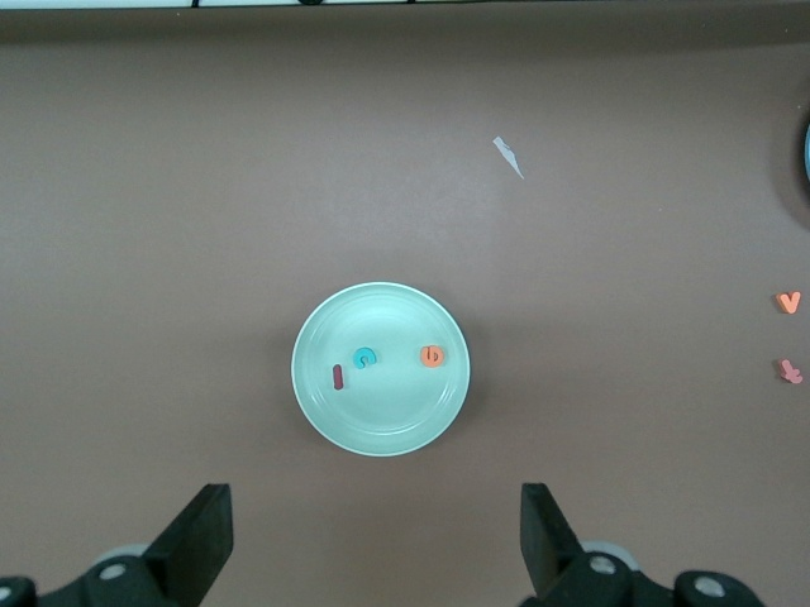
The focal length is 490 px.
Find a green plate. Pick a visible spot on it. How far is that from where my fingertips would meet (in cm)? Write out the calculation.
Where the fingertips would meet: pixel (378, 494), depth ≈ 16.4 cm
Green plate: pixel (386, 405), depth ≈ 57.1 cm
Forward = object depth - fingertip depth = 57.1 - 16.4 = 40.7 cm
Right of the fingertips ≈ -1.6 cm
Down from the fingertips ≈ 5.0 cm
Straight-line distance = √(forward² + right² + down²) = √(40.7² + (-1.6)² + 5.0²) = 41.0 cm
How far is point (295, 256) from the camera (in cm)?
56.0
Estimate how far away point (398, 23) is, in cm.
53.3
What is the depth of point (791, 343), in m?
0.565
